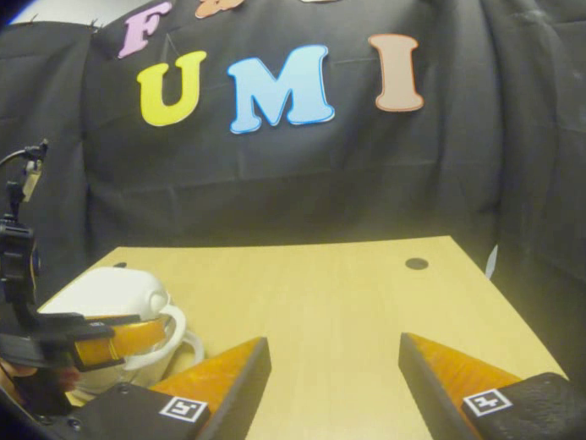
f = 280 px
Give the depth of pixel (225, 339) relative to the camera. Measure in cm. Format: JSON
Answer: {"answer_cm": 42.9}
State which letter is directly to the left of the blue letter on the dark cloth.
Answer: The yellow letter U is directly to the left of the blue one.
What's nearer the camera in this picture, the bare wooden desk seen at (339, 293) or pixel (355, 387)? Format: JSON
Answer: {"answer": "pixel (355, 387)"}
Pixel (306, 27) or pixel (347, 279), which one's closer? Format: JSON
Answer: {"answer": "pixel (347, 279)"}
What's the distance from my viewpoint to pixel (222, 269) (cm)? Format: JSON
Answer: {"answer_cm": 66.8}
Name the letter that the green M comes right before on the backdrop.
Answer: The M is blue, not green; I follows it.
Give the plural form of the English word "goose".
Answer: The plural of "goose" is "geese".
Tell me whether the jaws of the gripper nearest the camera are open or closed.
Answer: The jaws are open, with a wide gap between them.
